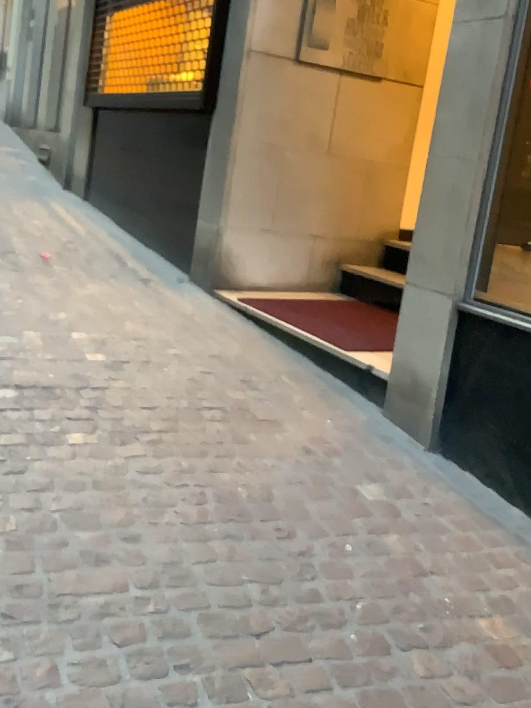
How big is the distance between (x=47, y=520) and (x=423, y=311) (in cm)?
166

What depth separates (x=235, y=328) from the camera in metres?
4.68

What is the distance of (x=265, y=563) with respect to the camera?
8.14ft

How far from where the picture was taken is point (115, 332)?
4.24 metres

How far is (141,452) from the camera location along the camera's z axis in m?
3.04

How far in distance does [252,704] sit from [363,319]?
3.11 m

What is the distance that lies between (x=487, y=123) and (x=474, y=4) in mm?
460

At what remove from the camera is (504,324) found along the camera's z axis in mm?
3149

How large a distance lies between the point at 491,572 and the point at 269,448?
3.00 feet

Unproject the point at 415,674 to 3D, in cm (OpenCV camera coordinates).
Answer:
(33, 72, 213)

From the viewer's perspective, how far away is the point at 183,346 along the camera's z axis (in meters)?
4.24

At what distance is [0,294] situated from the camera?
4.49 meters

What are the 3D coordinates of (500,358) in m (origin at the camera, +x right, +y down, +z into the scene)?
(0.81, 0.01, 3.20)

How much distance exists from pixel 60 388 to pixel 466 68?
1.92 meters

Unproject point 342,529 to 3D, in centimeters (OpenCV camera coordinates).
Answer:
(22, 51, 275)

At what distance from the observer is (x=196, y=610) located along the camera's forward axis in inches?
87.3

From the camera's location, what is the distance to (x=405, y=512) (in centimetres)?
293
